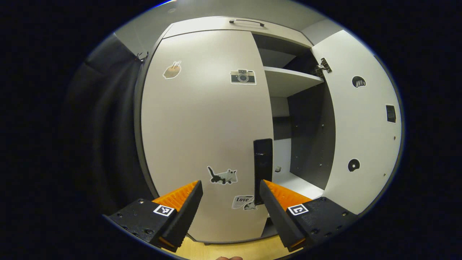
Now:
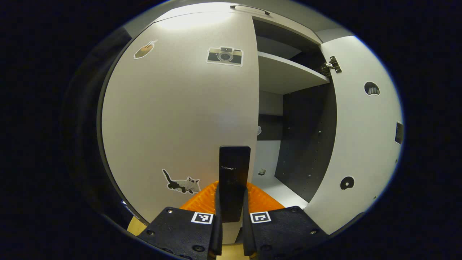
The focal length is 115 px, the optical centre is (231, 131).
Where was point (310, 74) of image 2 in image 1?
[306, 78]
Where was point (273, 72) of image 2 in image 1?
[276, 81]
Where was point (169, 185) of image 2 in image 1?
[212, 179]
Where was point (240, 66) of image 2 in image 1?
[254, 84]
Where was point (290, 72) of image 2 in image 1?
[289, 79]
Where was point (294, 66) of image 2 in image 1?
[292, 74]
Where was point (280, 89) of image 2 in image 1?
[283, 93]
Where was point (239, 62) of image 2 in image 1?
[253, 81]
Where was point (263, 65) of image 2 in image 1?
[269, 78]
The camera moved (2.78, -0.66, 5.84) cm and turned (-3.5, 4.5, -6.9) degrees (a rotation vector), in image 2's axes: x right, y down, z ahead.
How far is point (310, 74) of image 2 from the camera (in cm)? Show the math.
Same point in image 1: (306, 78)
Lens distortion: too large to triangulate
Depth ~ 19.4 cm
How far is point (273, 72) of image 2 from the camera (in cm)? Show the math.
Same point in image 1: (276, 81)
Lens distortion: too large to triangulate
Depth ~ 23.2 cm
